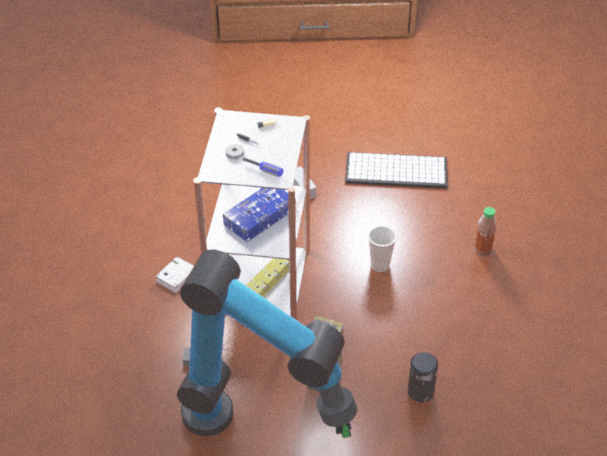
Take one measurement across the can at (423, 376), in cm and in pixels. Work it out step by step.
Actual size ≈ 6.5 cm
Edges: (409, 375), (436, 378)
Size in pixels = √((436 - 409)² + (378 - 375)²) = 27 px
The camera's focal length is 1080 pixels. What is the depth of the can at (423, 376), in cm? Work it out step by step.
Depth = focal length × actual size / size in pixels = 1080 × 6.5 / 27 = 260.0 cm
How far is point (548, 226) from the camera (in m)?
3.082
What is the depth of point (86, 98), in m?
3.496
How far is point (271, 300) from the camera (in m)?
2.880
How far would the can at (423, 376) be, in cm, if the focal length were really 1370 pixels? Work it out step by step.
Depth = focal length × actual size / size in pixels = 1370 × 6.5 / 27 = 329.8 cm
